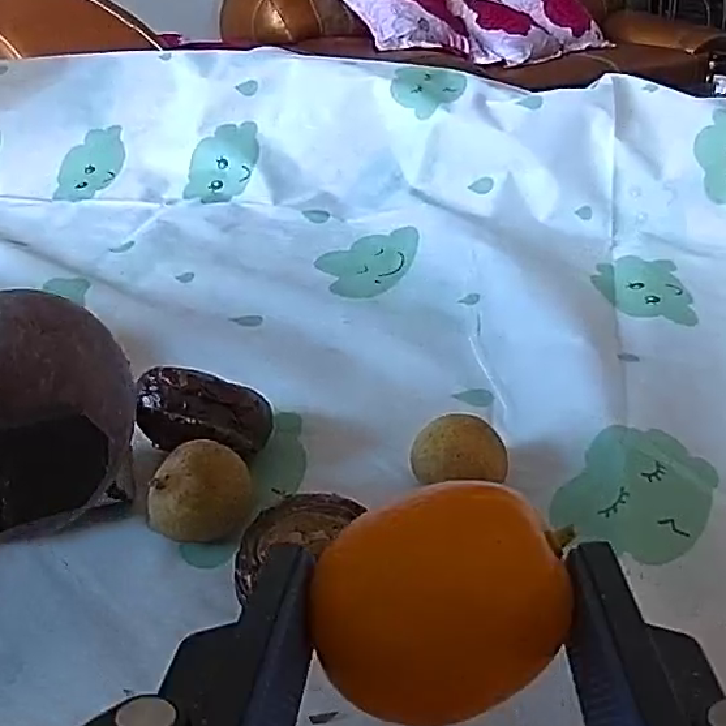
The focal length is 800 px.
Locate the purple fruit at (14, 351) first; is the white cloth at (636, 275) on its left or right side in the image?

right

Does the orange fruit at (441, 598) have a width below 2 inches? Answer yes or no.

yes

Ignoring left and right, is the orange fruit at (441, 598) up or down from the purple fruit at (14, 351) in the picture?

down

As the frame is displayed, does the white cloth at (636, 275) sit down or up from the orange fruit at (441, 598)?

up

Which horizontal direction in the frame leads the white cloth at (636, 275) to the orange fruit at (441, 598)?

left

